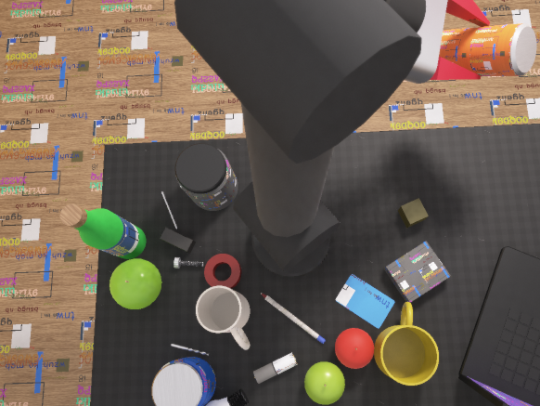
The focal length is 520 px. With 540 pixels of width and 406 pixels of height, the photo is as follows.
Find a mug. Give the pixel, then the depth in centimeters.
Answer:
[406,351], 84.5 centimeters

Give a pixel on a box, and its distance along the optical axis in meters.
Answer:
(417, 272), 0.849 meters

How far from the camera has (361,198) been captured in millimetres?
915

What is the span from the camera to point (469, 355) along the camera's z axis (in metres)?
0.829

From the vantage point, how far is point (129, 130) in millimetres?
1882

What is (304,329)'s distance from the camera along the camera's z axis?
0.864 metres

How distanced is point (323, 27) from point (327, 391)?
65.2 centimetres

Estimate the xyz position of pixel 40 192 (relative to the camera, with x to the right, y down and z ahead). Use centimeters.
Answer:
(-80.7, -3.6, 185.2)

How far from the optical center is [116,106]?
1.908 meters

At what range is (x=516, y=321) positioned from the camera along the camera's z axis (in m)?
0.835

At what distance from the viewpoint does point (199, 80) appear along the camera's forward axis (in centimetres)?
190.8

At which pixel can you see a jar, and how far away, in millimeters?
[206,176], 813 millimeters

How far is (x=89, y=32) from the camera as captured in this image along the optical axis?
6.529 ft

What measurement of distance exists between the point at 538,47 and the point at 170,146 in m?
1.516

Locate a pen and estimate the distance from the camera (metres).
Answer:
(293,319), 0.868 metres

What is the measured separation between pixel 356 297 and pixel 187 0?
2.198 feet

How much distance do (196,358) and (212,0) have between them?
680 mm

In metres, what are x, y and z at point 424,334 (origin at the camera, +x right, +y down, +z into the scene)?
(0.237, 0.202, 0.790)
